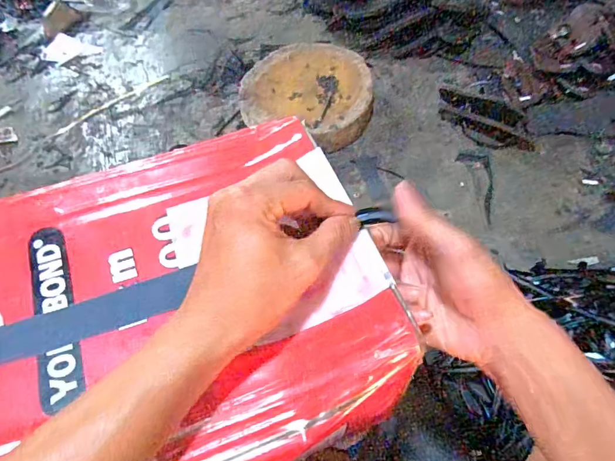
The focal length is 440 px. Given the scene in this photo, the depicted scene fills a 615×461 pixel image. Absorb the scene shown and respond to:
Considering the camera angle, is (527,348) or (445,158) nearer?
(527,348)

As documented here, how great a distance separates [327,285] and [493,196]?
0.80 metres

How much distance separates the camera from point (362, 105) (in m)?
1.08

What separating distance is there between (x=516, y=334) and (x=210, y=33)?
144.9 centimetres

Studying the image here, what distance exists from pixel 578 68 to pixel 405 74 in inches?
17.04

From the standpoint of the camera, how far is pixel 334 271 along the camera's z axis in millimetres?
305

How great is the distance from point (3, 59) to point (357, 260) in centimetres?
153.9

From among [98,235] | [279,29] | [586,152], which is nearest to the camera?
[98,235]

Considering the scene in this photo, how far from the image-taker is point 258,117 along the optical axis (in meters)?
1.10

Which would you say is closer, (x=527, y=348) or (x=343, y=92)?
(x=527, y=348)

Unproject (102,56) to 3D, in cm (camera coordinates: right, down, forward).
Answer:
(-63.9, -54.2, 136.8)

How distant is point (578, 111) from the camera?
1131 mm

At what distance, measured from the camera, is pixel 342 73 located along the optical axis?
1161 millimetres

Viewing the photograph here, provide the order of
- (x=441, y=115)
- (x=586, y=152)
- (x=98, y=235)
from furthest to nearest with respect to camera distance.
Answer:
(x=441, y=115)
(x=586, y=152)
(x=98, y=235)

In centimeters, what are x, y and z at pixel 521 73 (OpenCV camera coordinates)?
(55.7, -40.9, 114.0)

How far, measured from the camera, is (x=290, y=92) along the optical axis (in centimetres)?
115.4

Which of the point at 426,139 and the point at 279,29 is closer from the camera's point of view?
the point at 426,139

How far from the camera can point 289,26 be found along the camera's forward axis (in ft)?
4.83

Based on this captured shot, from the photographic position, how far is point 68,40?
4.692 ft

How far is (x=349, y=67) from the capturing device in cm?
116.5

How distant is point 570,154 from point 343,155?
0.52 metres

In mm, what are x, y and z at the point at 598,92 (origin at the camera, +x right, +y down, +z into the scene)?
(735, -348, 1110)

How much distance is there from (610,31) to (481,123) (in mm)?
409
